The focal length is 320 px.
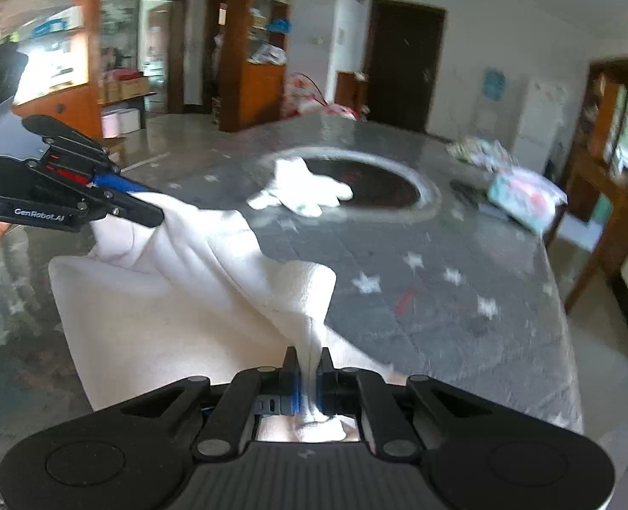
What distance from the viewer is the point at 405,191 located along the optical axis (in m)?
0.50

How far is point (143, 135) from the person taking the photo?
3161 mm

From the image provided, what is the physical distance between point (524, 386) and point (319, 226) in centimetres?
26.9

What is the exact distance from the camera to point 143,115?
132.46 inches

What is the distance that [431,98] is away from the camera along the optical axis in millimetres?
3742

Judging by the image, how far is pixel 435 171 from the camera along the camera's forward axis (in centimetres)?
62.5

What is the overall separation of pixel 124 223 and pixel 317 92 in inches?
146.87

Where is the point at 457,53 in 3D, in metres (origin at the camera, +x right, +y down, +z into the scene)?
(1.881, -2.676, 3.211)

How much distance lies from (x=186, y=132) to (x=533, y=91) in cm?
409.0

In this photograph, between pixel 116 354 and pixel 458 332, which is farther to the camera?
pixel 458 332

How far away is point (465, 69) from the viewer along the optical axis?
326.1cm

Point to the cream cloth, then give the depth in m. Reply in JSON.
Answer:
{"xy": [171, 291], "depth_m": 0.190}

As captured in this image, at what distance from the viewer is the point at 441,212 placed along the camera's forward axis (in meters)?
0.45

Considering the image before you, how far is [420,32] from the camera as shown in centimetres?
331.2

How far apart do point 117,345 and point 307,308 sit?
4.72 inches

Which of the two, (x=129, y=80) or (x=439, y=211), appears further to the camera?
(x=129, y=80)

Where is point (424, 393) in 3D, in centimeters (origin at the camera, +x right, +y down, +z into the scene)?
(2.9, 3.5, 7.3)

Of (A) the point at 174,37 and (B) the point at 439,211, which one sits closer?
(B) the point at 439,211
